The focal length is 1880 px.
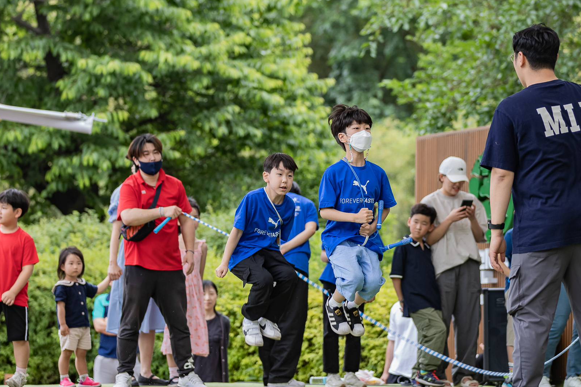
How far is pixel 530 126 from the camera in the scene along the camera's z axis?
8650 millimetres

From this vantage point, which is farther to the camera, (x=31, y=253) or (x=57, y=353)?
(x=57, y=353)

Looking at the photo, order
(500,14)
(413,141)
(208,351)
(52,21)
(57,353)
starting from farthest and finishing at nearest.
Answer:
(413,141) > (52,21) > (500,14) > (57,353) > (208,351)

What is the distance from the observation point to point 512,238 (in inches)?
338

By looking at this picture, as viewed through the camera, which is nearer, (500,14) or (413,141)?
(500,14)

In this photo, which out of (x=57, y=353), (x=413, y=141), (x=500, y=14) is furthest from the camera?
(x=413, y=141)

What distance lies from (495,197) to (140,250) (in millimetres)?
5092

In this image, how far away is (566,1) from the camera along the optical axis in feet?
82.1

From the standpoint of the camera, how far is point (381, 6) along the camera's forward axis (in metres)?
29.7

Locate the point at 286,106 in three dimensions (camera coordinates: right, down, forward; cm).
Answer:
(-8, -171, 3688)

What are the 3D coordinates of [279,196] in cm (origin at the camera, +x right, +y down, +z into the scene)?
(-9, 2, 1446)

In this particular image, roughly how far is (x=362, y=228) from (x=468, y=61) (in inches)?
664

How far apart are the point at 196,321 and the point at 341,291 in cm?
366

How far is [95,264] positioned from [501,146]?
506 inches

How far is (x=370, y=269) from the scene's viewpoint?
519 inches

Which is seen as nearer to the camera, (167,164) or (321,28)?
(167,164)

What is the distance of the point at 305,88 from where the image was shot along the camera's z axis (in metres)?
38.1

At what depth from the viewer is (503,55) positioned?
90.3 feet

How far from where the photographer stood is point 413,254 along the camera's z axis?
1519cm

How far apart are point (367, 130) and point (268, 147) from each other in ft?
76.0

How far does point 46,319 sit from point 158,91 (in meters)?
16.8

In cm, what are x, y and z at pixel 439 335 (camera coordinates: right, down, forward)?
(117, 111, 1474)

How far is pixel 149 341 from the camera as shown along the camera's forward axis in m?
16.2
